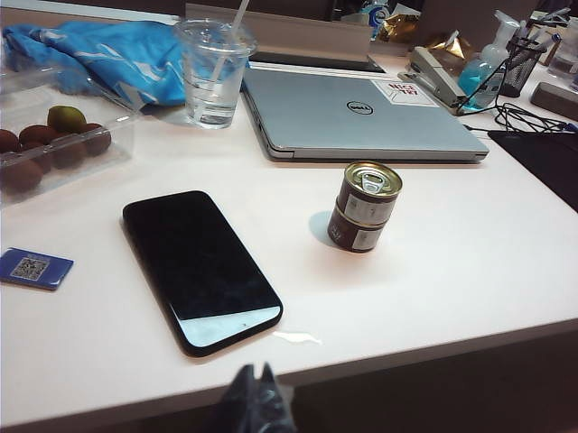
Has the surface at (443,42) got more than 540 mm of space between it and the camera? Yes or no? Yes.
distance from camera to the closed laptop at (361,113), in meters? 0.599
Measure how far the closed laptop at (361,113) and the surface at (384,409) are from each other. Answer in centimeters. 80.9
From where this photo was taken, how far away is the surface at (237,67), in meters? 0.476
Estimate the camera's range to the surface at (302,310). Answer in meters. 0.337
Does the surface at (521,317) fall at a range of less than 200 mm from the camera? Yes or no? No.
